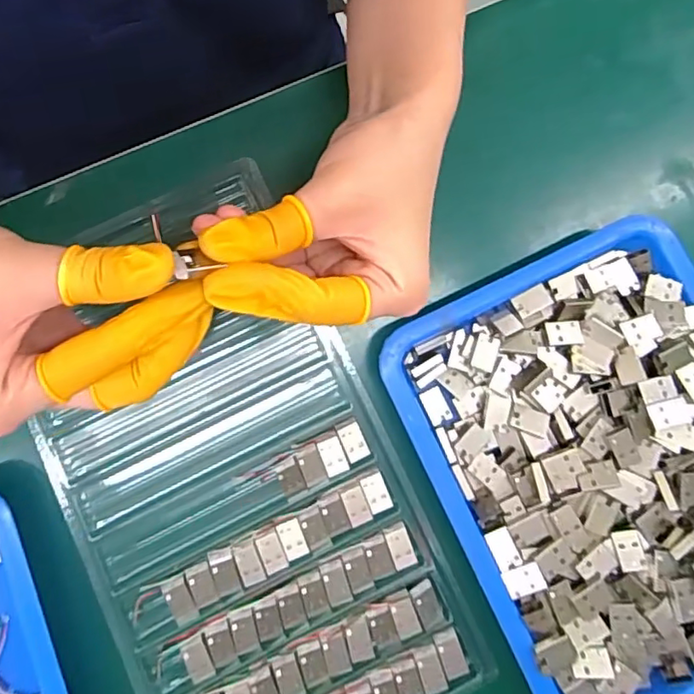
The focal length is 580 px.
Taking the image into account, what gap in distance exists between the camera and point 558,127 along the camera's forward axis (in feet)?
1.115

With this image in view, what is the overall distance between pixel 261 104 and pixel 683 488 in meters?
0.288

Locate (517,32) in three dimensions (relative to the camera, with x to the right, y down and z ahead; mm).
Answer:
(104, -192, 335)

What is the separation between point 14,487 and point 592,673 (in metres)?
0.287

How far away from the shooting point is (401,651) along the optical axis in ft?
1.094

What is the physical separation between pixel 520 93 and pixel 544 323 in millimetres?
139

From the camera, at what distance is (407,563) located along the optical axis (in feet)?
1.084

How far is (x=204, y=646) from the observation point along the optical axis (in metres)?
0.319

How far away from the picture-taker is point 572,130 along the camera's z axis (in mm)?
340

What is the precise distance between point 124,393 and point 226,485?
11.7 centimetres

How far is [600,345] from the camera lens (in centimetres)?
31.5

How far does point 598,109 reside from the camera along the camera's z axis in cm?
34.0

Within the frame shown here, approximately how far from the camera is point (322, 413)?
324 mm

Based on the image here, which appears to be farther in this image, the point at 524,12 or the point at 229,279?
the point at 524,12

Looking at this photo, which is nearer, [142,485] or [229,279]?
[229,279]

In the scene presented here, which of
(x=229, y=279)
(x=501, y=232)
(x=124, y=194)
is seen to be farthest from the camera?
(x=501, y=232)

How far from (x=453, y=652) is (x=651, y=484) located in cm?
12.8

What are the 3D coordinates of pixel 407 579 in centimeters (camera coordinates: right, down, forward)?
(2.8, 11.1, 33.2)

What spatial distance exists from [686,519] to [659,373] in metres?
0.068

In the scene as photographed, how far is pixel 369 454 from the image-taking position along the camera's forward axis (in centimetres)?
32.6

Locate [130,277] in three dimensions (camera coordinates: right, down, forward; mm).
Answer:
(-72, -24, 187)

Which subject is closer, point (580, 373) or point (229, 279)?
point (229, 279)

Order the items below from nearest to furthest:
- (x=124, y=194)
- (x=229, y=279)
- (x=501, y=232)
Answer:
(x=229, y=279) < (x=124, y=194) < (x=501, y=232)
